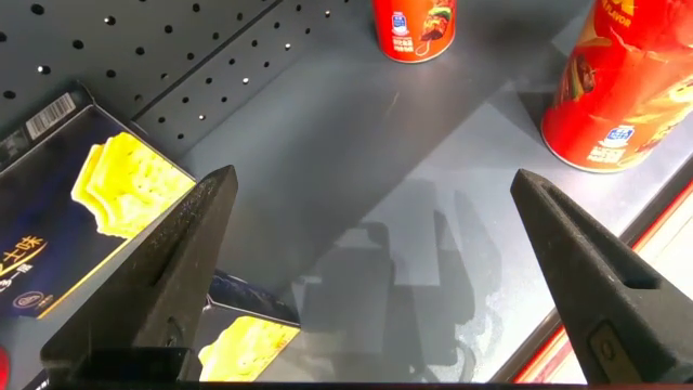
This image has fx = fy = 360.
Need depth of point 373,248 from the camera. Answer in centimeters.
25.7 centimetres.
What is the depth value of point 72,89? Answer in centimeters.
21.7 centimetres.
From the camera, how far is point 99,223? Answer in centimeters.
25.8 centimetres.
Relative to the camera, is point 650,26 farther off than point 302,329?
No.
